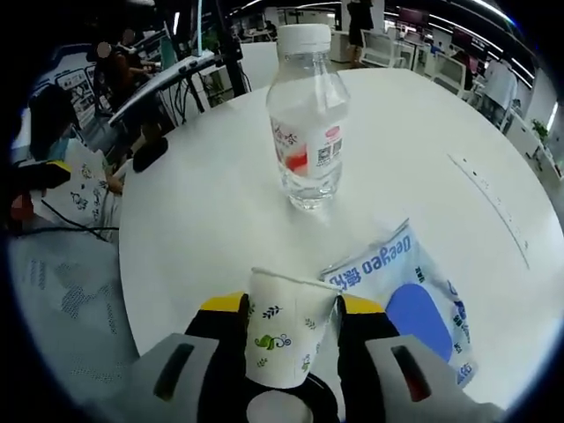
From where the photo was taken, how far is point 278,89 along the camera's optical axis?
102 millimetres

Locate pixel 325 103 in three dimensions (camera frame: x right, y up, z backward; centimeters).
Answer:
(2.2, 7.0, -10.0)

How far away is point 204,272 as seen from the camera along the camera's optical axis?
0.592 ft

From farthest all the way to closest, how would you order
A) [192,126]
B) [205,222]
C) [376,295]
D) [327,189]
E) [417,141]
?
[192,126]
[417,141]
[205,222]
[327,189]
[376,295]

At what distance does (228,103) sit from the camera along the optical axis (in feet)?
1.271

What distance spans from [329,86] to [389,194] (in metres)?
0.158

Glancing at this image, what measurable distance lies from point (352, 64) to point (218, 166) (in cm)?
361.5

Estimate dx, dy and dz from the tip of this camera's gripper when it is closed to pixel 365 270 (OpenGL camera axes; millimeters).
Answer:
(55, 6, -22)

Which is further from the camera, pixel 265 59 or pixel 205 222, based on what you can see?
pixel 265 59

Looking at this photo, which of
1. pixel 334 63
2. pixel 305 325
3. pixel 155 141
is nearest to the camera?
pixel 305 325

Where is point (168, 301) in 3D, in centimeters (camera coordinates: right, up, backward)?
(-13.9, -10.0, -16.4)

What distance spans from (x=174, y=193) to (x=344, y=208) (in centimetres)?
24.6

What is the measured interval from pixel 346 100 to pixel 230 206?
17.5 cm

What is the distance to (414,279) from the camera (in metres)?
0.144

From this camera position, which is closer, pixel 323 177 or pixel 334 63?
pixel 323 177

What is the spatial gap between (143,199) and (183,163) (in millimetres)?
100

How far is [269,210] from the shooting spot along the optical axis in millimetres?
212

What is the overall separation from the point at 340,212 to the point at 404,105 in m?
0.365

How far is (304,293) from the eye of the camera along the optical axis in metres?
0.104

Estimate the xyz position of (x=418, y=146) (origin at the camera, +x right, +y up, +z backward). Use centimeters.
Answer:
(22.0, 11.8, -24.9)

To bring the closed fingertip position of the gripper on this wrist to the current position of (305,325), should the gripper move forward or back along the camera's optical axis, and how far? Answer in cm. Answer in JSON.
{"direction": "back", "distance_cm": 2.8}

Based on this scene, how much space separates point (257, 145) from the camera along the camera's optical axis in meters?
0.276

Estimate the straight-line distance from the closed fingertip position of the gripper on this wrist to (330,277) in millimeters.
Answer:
34

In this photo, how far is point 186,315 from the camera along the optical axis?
0.155m

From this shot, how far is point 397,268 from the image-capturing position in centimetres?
15.0

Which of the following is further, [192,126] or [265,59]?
[265,59]

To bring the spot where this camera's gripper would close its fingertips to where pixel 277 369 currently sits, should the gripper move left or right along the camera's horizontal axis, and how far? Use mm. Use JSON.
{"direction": "left", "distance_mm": 20}
